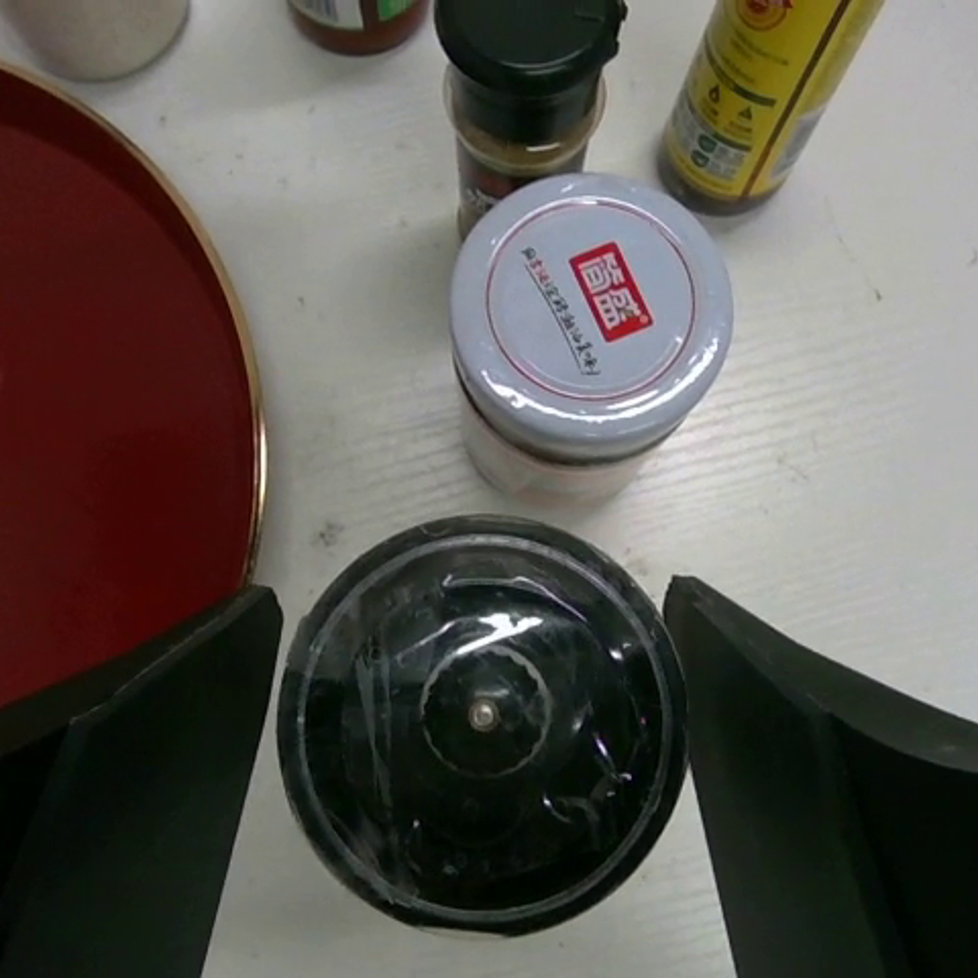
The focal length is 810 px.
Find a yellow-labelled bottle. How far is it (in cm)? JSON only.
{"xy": [771, 94], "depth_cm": 21.4}
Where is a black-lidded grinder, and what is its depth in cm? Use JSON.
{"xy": [483, 718], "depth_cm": 11.7}
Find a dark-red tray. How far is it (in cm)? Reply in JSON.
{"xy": [23, 471], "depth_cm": 25.4}
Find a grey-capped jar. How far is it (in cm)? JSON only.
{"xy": [591, 314], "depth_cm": 16.7}
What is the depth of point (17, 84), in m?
0.256
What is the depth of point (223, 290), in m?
0.240
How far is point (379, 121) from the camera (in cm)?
28.0
